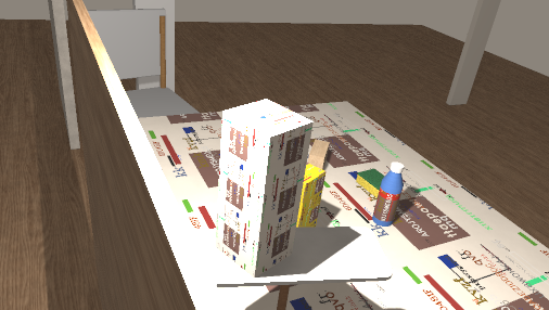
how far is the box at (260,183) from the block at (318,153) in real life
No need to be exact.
77 centimetres
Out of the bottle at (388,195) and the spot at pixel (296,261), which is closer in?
the spot at pixel (296,261)
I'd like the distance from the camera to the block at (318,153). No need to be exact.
126 centimetres
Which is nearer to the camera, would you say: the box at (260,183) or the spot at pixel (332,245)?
the box at (260,183)
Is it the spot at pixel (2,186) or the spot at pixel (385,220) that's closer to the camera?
the spot at pixel (385,220)
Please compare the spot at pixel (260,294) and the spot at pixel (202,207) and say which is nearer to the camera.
the spot at pixel (260,294)
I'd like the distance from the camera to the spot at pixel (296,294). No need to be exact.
89 centimetres
